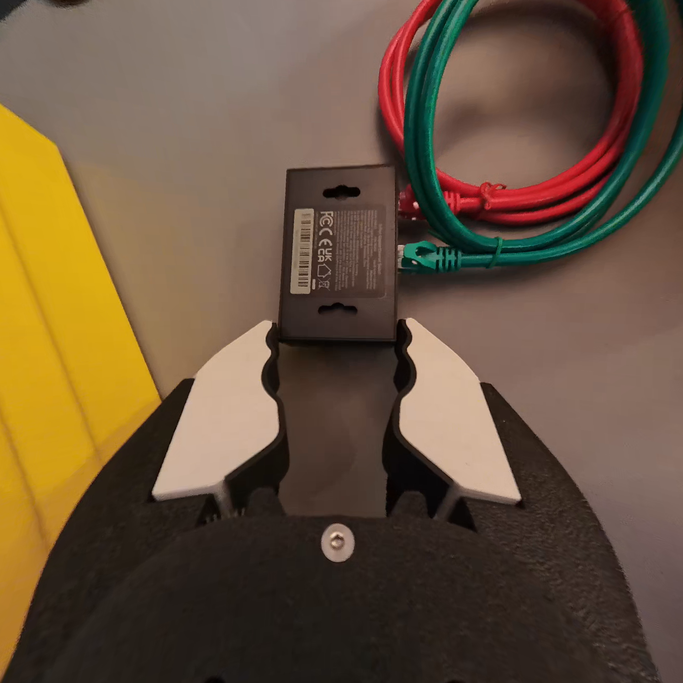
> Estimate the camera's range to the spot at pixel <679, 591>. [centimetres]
13.3
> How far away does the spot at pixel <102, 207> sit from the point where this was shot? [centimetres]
17.4
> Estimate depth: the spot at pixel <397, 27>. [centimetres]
15.3
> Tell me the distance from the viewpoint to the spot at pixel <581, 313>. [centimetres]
14.1
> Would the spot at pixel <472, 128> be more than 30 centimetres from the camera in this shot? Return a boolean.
False
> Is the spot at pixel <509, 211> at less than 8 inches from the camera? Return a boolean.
True
